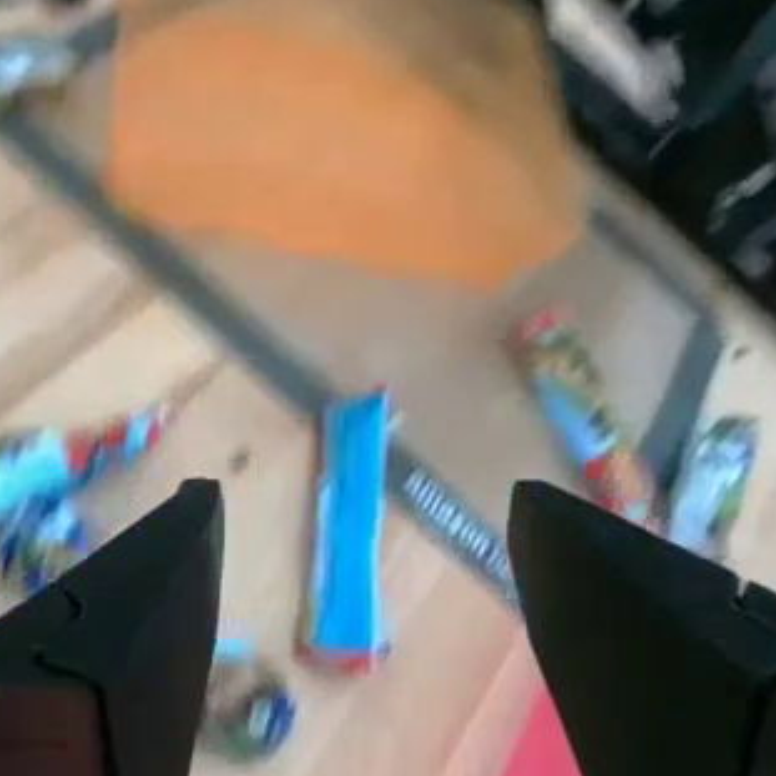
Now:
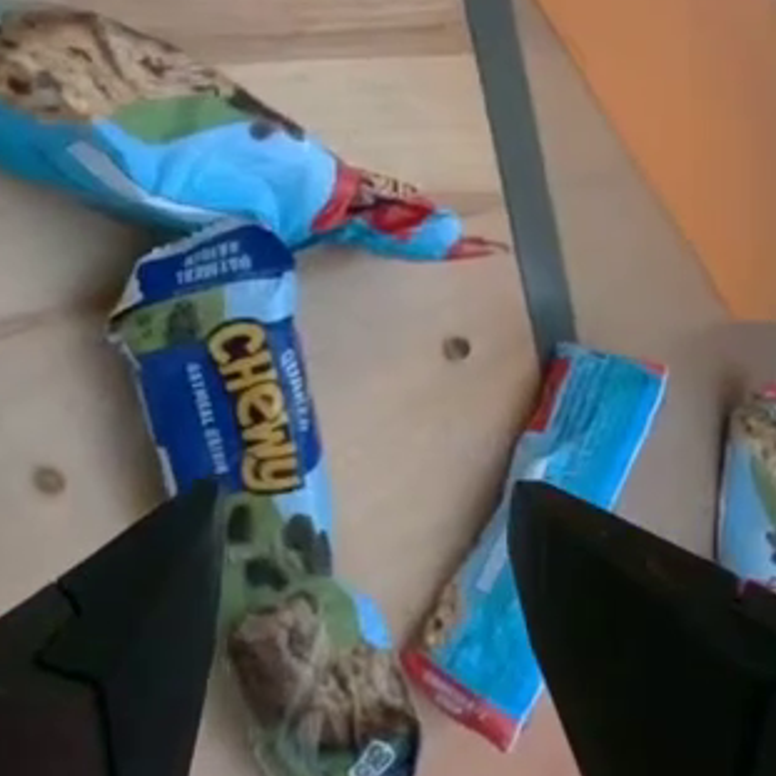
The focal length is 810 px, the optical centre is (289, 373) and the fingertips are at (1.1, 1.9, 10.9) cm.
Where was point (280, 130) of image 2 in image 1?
[24, 446]
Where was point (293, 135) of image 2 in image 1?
[30, 445]
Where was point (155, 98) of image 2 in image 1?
out of view
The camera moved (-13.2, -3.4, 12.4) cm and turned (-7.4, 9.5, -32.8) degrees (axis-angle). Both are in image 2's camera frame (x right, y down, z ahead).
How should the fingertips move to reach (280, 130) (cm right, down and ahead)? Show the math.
Same point in image 1: (24, 446)
Lens distortion: small
With the camera's turn undone = (24, 446) rotated by (7.4, -9.5, 32.8) degrees = (-97, 141)
Parallax in x = -97 - 280 = -377 px
Pixels from centre = -97 - 289 = -386 px
Depth = (focal length · move right - pixels from centre · move ahead) / parallax = (810 · (-13.2) - (-386) · 12.4) / (-377) = (-10692 - (-4786.4)) / (-377) = -5905.6 / (-377) = 15.7 cm
Right of the camera = (x - centre x) · depth / focal length = (280 - 289) · 15.7 / 810 = -0.2 cm
Down from the camera = (y - centre y) · depth / focal length = (130 - 373) · 15.7 / 810 = -4.7 cm
From the fingertips = (right, down, depth) - fingertips = (-0.2, -4.7, 15.7) - (1.1, 1.9, 10.9) = (-1.3, -6.6, 4.8) cm
Between the fingers? no
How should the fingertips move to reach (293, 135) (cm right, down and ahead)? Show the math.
Same point in image 1: (30, 445)
Lens distortion: small
With the camera's turn undone = (30, 445) rotated by (7.4, -9.5, 32.8) degrees = (-91, 143)
Parallax in x = -91 - 293 = -384 px
Pixels from centre = -91 - 289 = -380 px
Depth = (focal length · move right - pixels from centre · move ahead) / parallax = (810 · (-13.2) - (-380) · 12.4) / (-384) = (-10692 - (-4712)) / (-384) = -5980 / (-384) = 15.6 cm
Right of the camera = (x - centre x) · depth / focal length = (293 - 289) · 15.6 / 810 = 0.1 cm
Down from the camera = (y - centre y) · depth / focal length = (135 - 373) · 15.6 / 810 = -4.6 cm
From the fingertips = (right, down, depth) - fingertips = (0.1, -4.6, 15.6) - (1.1, 1.9, 10.9) = (-1.0, -6.5, 4.7) cm
Between the fingers? no
